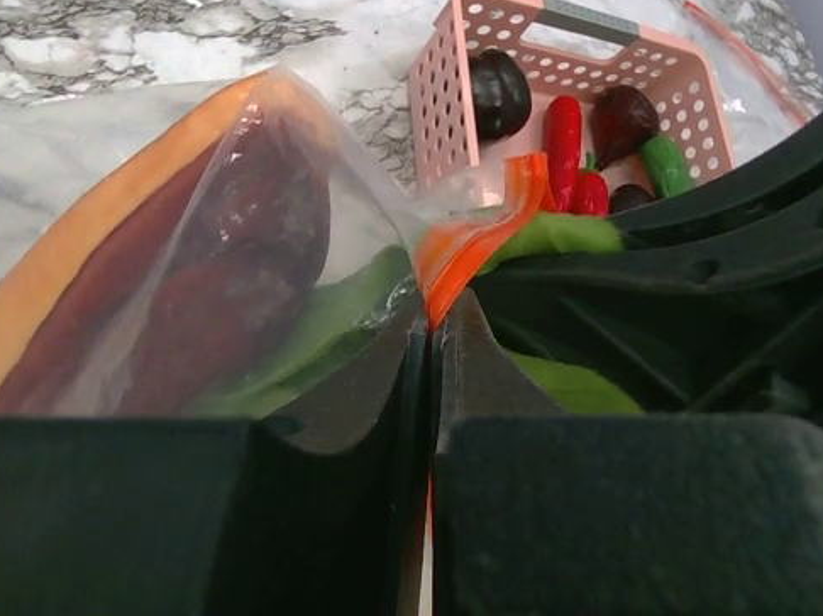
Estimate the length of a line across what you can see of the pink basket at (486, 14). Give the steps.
Real size ≈ 21.5 cm
Opposite edges: (408, 83), (713, 78)
Size in pixels = √((713 - 408)² + (83 - 78)²) = 305 px
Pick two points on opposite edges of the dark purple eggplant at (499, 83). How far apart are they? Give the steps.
Real size ≈ 5.3 cm
Opposite edges: (495, 50), (506, 136)
Size in pixels = √((506 - 495)² + (136 - 50)²) = 87 px
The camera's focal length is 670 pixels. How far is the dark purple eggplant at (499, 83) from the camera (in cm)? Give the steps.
Distance = focal length × real size / size in pixels = 670 × 5.3 / 87 = 40.8 cm
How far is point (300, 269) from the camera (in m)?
0.233
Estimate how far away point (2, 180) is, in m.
0.302
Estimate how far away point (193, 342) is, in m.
0.236
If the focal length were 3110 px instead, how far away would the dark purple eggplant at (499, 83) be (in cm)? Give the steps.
Distance = focal length × real size / size in pixels = 3110 × 5.3 / 87 = 189.5 cm
